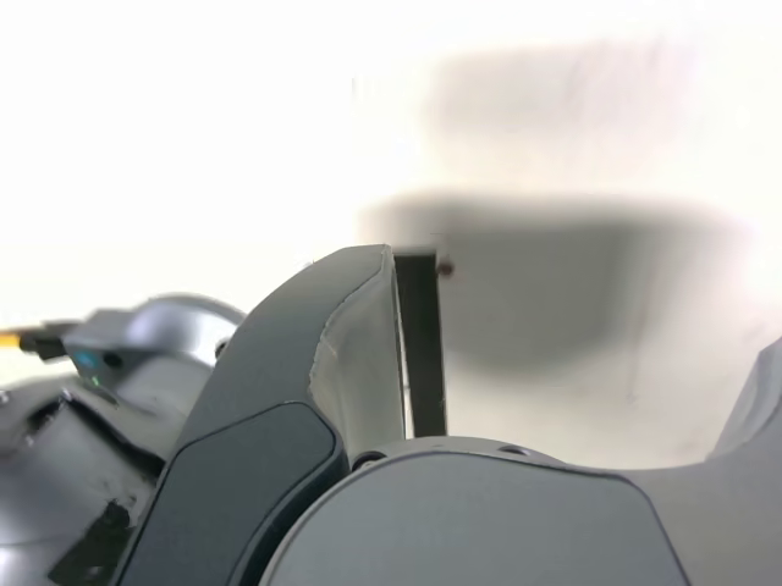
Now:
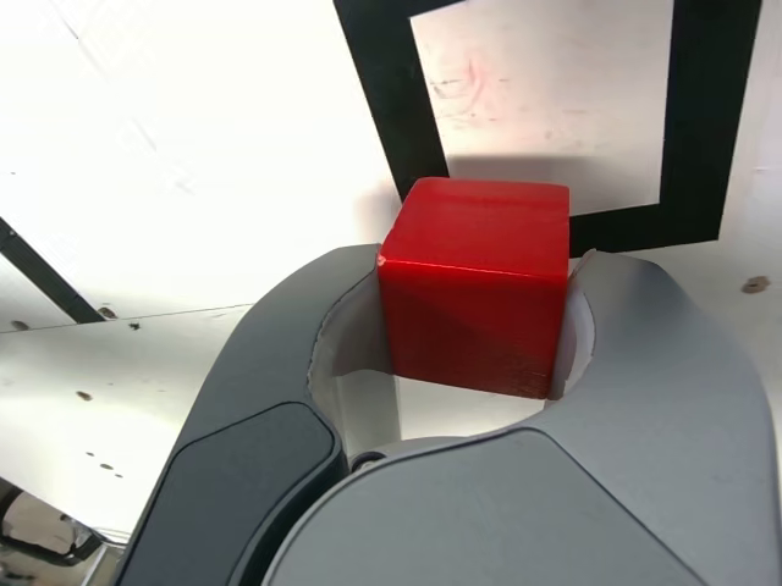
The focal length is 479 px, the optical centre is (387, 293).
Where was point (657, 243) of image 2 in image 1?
out of view
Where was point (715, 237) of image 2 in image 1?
out of view
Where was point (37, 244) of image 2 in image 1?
[451, 414]
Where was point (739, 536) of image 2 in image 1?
out of view
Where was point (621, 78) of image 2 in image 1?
out of view
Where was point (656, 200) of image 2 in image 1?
out of view
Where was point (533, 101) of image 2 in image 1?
out of view
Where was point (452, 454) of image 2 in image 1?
on the gripper
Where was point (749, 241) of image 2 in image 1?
out of view
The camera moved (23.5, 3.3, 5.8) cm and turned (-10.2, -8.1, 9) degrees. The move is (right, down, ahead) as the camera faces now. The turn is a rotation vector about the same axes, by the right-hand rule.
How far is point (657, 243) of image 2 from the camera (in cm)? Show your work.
In image 1: out of view, so can't triangulate
Depth by eye: about 15.6 cm
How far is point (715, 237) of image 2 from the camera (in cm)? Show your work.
In image 1: out of view, so can't triangulate
Depth by eye: about 15.0 cm
